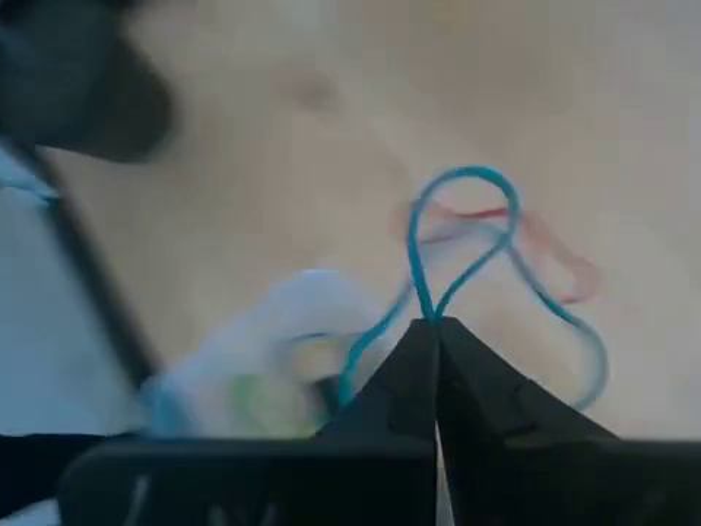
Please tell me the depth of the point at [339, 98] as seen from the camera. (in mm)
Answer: 359 millimetres.
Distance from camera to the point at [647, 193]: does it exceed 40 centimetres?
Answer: No.
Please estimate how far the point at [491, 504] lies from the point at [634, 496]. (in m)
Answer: 0.032 metres.
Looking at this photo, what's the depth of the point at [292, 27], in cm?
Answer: 38.1 centimetres.
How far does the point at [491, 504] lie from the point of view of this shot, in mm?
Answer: 63 millimetres.
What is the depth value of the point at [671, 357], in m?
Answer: 0.271 metres.
